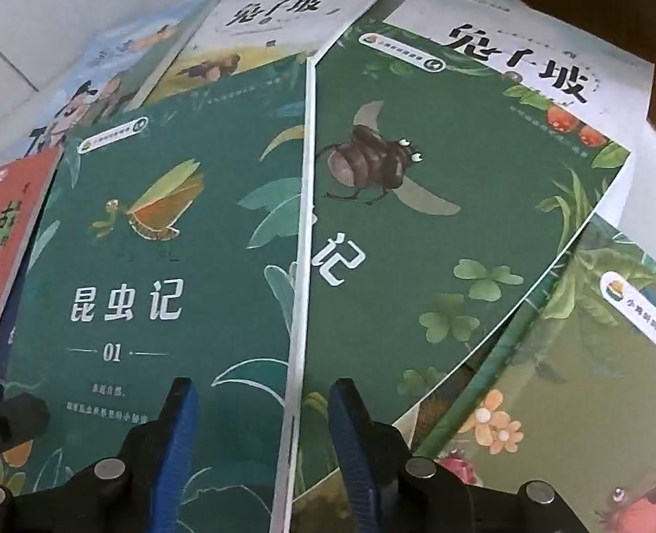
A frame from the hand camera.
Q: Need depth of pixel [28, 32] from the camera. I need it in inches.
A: 12.3 inches
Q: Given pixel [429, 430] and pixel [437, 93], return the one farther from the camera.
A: pixel [437, 93]
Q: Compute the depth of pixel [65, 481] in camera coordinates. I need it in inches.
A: 5.1 inches
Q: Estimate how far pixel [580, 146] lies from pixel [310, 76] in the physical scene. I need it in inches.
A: 4.9 inches
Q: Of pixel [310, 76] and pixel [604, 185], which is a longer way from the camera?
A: pixel [310, 76]
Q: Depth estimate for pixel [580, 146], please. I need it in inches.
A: 5.5 inches
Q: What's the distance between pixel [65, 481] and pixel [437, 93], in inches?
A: 9.4 inches
